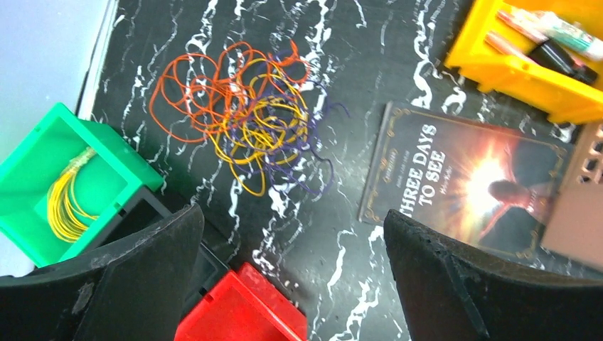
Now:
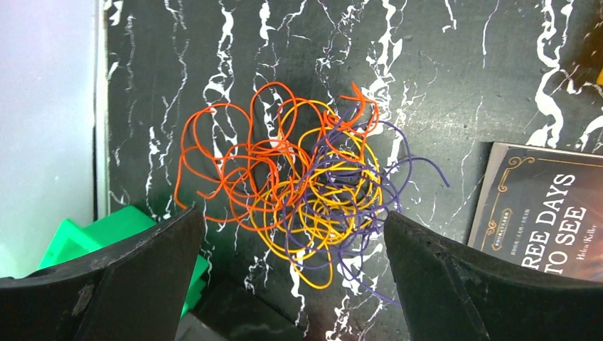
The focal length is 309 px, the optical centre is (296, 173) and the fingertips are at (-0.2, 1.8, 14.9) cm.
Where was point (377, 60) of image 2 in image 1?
[312, 39]
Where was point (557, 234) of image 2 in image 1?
[427, 172]
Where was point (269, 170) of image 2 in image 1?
[225, 107]
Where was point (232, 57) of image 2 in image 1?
[212, 24]
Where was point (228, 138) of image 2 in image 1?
[199, 81]
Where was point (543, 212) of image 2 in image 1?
[417, 153]
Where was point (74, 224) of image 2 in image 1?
[66, 107]
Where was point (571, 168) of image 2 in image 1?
[432, 121]
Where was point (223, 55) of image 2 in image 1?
[206, 22]
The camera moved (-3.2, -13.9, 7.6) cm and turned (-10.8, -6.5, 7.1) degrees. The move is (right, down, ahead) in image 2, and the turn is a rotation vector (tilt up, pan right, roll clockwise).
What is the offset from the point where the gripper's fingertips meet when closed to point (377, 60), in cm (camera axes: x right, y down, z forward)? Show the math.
Same point in image 1: (312, 39)
Lens distortion: small
Corrected for the turn = (312, 39) rotated by (10.8, 6.5, -7.1) degrees = (329, -43)
Disparity in y = -43 − 60 = -103 px
Pixels from centre = -43 − 173 = -216 px
Depth = (focal length × move down − pixels from centre × move ahead) / disparity = (309 × (-13.9) − (-216) × 7.6) / (-103) = (-4295.1 − (-1641.6)) / (-103) = -2653.5 / (-103) = 25.8 cm
Right of the camera ≈ 6.8 cm
Down from the camera ≈ -9.6 cm
Offset = (right, down, depth) − fingertips = (6.8, -9.6, 25.8) − (-0.2, 1.8, 14.9) = (7.0, -11.4, 10.9) cm
Would the fingertips close on that exact spot? no
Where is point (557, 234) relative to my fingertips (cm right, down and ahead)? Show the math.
Same point in image 1: (427, 172)
Lens distortion: small
Corrected for the turn = (427, 172) rotated by (10.8, 6.5, -7.1) degrees = (470, 91)
Disparity in y = 91 − 234 = -143 px
Pixels from centre = 91 − 173 = -82 px
Depth = (focal length × move down − pixels from centre × move ahead) / disparity = (309 × (-13.9) − (-82) × 7.6) / (-143) = (-4295.1 − (-623.2)) / (-143) = -3671.9 / (-143) = 25.7 cm
Right of the camera ≈ 22.1 cm
Down from the camera ≈ 5.1 cm
Offset = (right, down, depth) − fingertips = (22.1, 5.1, 25.7) − (-0.2, 1.8, 14.9) = (22.3, 3.3, 10.8) cm
Would the fingertips close on that exact spot? no
